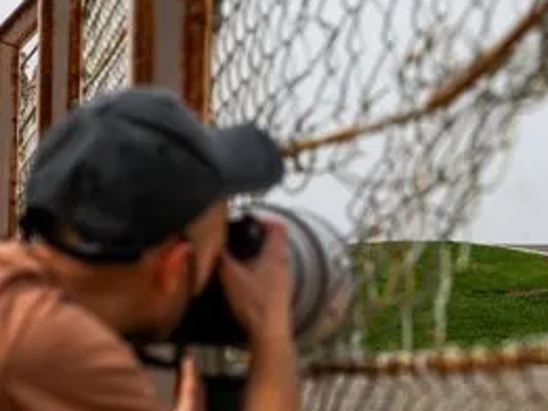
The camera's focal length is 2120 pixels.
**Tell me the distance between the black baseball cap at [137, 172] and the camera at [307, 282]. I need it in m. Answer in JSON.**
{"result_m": 0.23}

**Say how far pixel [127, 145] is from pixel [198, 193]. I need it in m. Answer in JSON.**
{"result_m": 0.08}

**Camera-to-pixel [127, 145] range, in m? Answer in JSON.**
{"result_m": 2.02}

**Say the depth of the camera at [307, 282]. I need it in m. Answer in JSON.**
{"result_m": 2.15}

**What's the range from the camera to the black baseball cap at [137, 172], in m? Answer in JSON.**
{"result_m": 2.00}

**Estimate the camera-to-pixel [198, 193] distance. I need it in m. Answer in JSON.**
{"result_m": 2.03}

